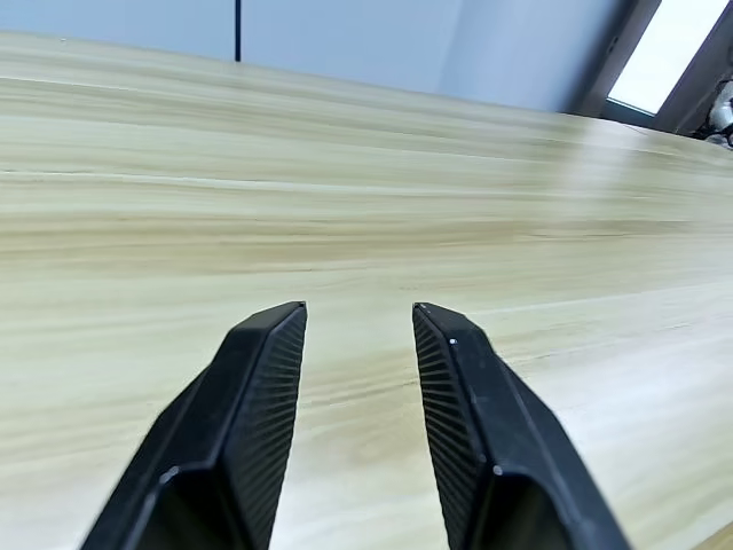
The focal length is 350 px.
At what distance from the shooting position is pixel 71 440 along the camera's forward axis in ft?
0.501

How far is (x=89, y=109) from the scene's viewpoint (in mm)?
398

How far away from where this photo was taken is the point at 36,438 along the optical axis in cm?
15.0

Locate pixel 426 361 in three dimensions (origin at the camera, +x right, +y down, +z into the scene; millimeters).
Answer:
(14, 17, 86)

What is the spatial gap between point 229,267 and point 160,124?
0.898 feet

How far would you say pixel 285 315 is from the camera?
8.3cm

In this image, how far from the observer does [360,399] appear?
19.8cm

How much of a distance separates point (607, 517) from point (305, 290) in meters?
0.223

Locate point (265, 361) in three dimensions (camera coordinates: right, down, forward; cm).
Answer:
(-2.0, 1.3, 6.8)

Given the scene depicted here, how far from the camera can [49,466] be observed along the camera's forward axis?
144 millimetres

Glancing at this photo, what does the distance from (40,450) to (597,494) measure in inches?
7.99

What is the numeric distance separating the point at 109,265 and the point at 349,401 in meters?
0.186

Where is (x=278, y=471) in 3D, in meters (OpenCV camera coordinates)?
(-0.019, 0.038, 0.074)

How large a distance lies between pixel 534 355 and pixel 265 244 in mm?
224

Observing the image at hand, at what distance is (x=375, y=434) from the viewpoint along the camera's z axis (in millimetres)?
184

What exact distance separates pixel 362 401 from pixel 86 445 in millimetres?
129

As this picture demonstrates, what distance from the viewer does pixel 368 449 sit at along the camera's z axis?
6.98 inches

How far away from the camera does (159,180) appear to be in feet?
1.050
